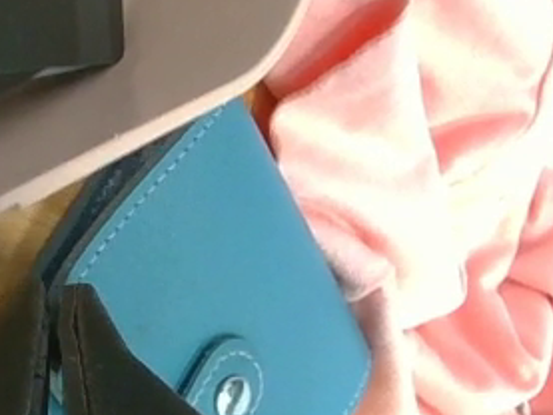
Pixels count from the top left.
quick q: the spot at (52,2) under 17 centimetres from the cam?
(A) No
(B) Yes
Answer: (B)
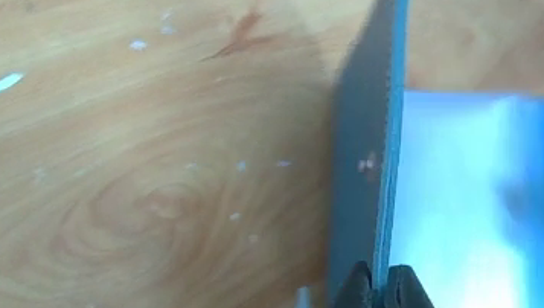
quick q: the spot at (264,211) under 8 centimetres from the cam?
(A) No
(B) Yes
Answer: (A)
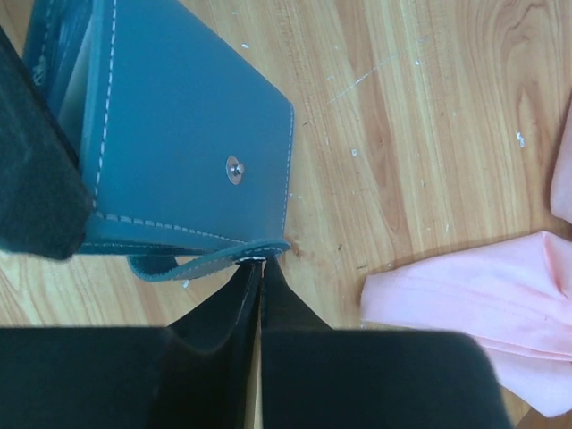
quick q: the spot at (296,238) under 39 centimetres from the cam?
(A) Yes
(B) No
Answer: (A)
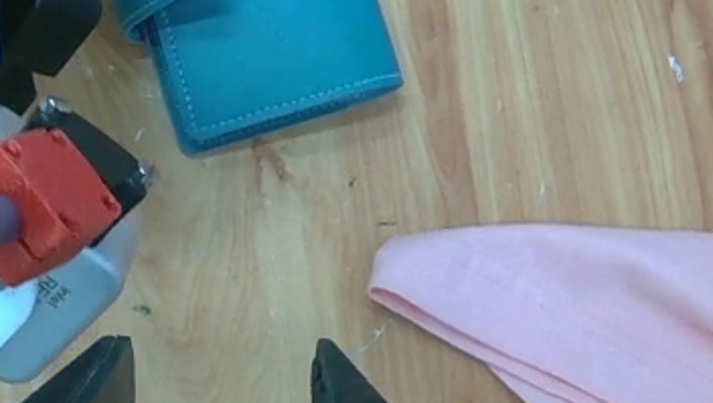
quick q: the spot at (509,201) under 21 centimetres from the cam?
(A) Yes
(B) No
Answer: (B)
